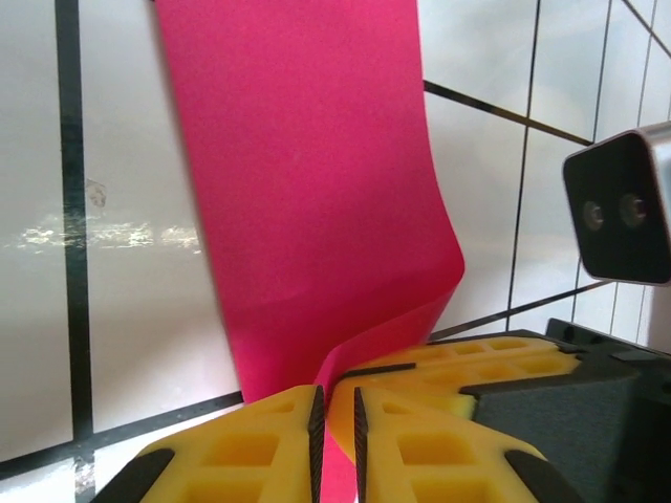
Looking through the wrist camera, the vertical separation between the gripper's forward line and the pink paper @ [337, 259] is 1.2 cm up.
The approach depth from the fingertips to the pink paper @ [337, 259] is about 4.8 cm.
